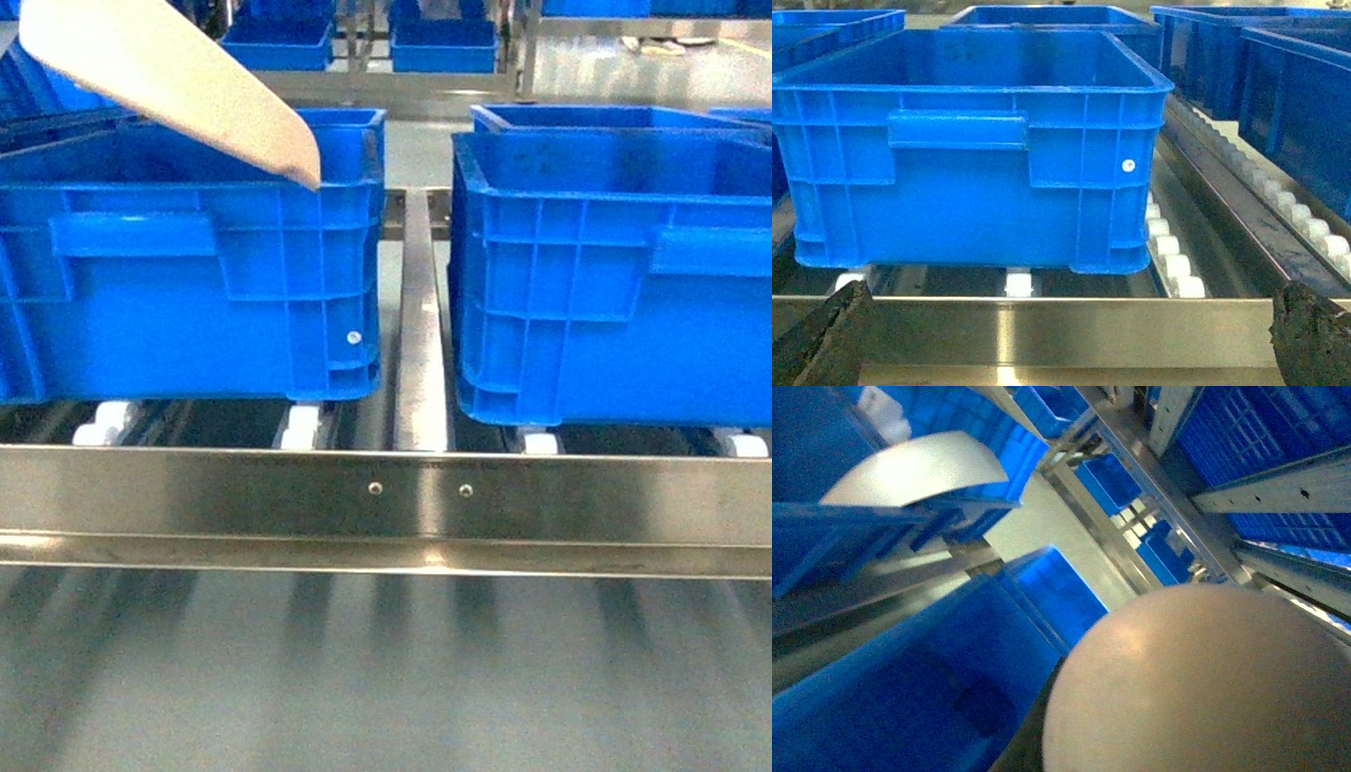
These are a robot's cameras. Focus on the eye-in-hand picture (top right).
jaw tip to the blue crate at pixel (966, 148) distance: 0.267 metres.
